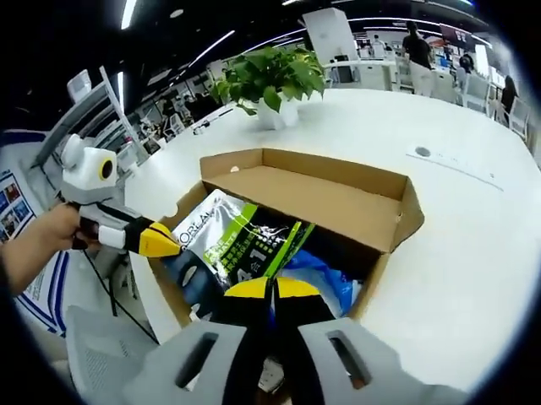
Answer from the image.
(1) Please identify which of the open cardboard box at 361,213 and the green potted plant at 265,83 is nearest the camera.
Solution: the open cardboard box
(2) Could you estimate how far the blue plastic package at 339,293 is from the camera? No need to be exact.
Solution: 14cm
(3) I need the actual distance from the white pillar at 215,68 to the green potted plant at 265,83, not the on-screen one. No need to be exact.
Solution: 653cm
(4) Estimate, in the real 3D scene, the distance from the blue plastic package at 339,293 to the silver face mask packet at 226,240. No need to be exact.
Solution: 12cm
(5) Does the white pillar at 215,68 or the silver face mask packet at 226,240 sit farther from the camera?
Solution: the white pillar
